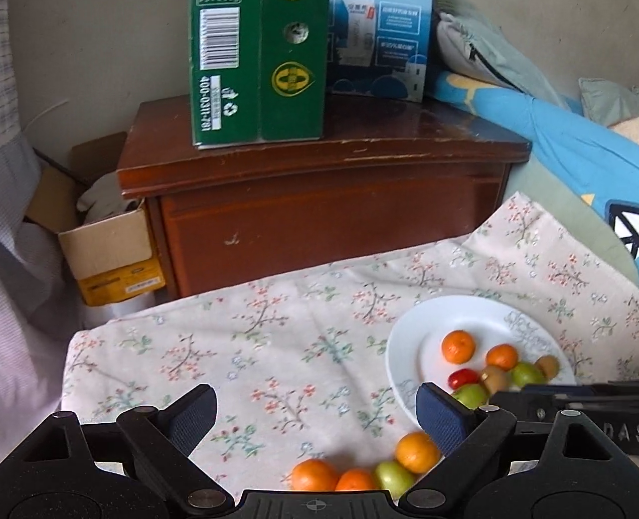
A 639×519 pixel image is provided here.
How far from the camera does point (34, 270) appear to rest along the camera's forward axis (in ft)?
1.23

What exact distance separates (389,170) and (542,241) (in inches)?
9.32

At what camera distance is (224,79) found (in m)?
0.28

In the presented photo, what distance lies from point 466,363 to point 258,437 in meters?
0.21

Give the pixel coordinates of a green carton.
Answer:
[256,53]

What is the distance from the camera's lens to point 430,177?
1.389ft

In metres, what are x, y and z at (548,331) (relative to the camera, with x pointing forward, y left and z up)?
(0.381, -0.275, -0.079)

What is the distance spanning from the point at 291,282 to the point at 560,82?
1.03 metres

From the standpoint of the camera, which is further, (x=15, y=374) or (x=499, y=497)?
(x=15, y=374)

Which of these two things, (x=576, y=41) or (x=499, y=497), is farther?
(x=576, y=41)

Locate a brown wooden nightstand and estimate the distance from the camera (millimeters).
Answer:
(316, 203), 387 millimeters

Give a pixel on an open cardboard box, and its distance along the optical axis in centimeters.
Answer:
[111, 253], 44.6 centimeters

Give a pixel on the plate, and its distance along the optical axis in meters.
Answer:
[402, 348], 0.340 meters

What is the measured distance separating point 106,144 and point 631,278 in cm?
85.6

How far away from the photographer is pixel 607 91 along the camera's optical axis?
2.594 ft

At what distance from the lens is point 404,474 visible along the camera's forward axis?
23.2 cm

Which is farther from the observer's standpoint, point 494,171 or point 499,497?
point 494,171

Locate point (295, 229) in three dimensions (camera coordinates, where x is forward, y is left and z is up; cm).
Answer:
(39.6, 2.6, 3.2)

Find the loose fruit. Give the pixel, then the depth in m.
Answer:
(313, 475), 0.224 m

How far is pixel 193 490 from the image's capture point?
57 millimetres

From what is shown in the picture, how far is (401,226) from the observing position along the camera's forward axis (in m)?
0.45

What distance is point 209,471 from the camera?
0.24m

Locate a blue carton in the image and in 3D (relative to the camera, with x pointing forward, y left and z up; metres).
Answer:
[381, 28], at (0.503, -0.096, 0.366)
